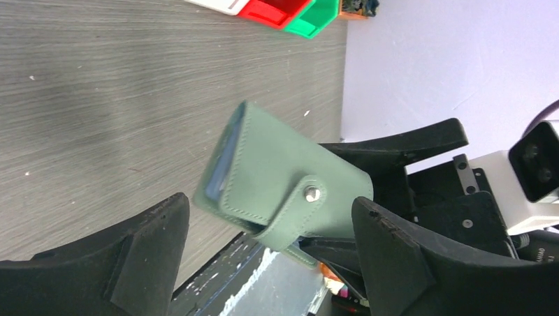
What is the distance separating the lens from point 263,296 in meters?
0.646

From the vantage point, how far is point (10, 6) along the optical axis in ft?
0.665

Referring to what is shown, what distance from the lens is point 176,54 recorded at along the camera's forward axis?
0.336m

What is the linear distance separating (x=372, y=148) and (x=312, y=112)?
1.689ft

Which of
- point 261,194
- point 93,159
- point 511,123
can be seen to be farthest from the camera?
point 511,123

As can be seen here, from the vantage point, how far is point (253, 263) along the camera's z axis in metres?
0.575

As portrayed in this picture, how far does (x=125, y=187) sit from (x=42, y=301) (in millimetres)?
276

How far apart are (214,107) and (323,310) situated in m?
1.189

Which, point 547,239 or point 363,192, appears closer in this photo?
point 363,192

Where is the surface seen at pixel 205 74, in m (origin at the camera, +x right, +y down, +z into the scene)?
(-0.094, -0.106, 0.383)

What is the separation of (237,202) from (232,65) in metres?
0.318

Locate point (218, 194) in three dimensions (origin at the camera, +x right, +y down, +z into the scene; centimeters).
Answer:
(-3.1, 1.8, 15.1)

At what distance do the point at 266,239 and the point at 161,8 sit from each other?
269 millimetres

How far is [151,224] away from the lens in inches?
3.96

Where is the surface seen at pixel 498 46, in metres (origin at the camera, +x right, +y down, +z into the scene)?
(0.541, -0.276, 0.752)

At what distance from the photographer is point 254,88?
0.489 m

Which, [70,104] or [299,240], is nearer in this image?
[299,240]

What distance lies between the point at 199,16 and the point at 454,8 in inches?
27.85

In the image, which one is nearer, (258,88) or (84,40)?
(84,40)

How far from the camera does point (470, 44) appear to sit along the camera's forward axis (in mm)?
776

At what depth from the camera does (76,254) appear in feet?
0.231

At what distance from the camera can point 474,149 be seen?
848mm

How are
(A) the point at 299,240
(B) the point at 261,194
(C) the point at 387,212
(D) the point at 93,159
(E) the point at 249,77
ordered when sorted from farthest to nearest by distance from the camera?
(E) the point at 249,77, (D) the point at 93,159, (A) the point at 299,240, (B) the point at 261,194, (C) the point at 387,212
